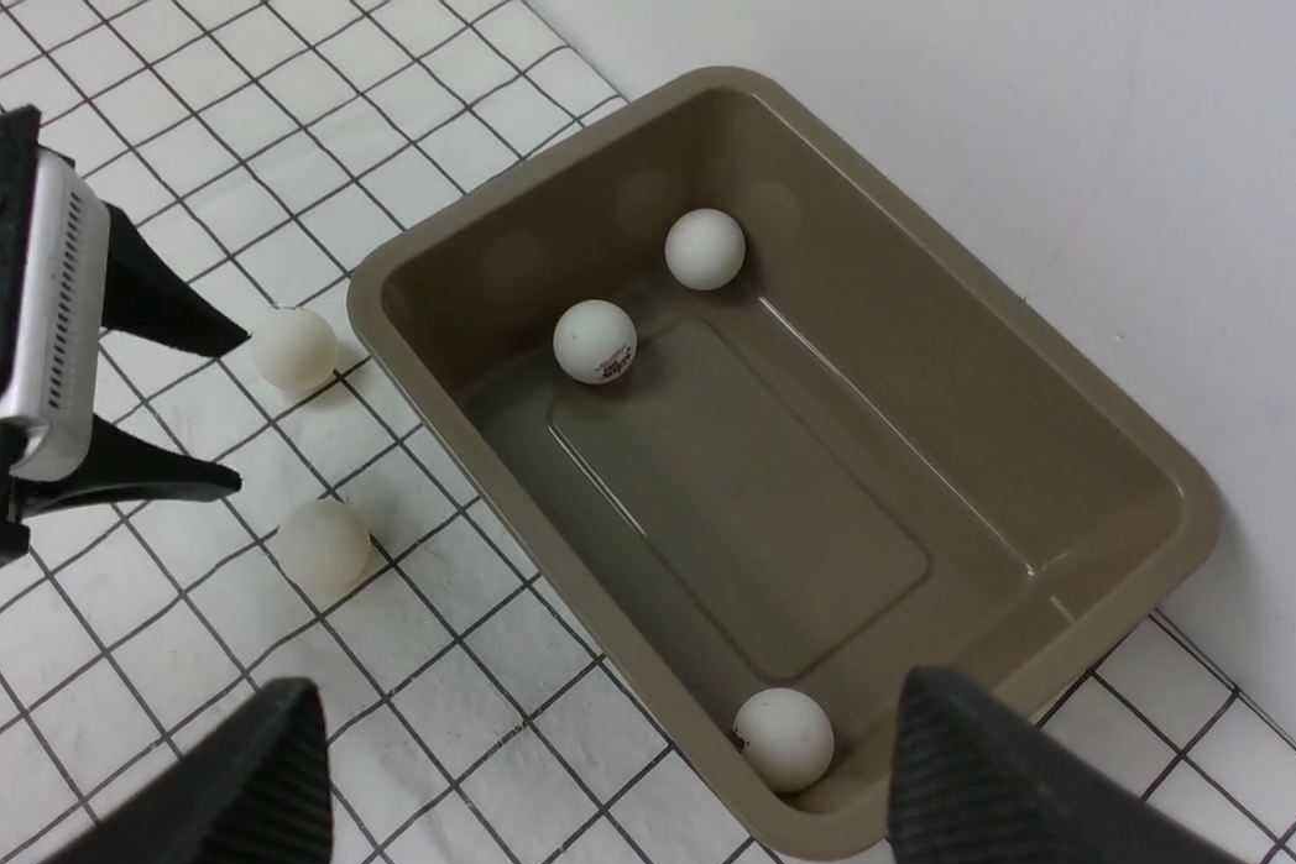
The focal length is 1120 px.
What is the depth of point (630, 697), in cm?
48.3
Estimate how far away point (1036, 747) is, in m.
0.10
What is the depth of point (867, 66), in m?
0.48
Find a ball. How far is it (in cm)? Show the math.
Location: (704, 251)
Edges: (676, 278), (734, 220)
Size in pixels = sqrt((734 - 676)^2 + (278 - 220)^2) = 82 px
Real size: about 4.0 cm
Distance = focal length * real size / size in pixels = 1120 * 4.0 / 82 = 54.6 cm
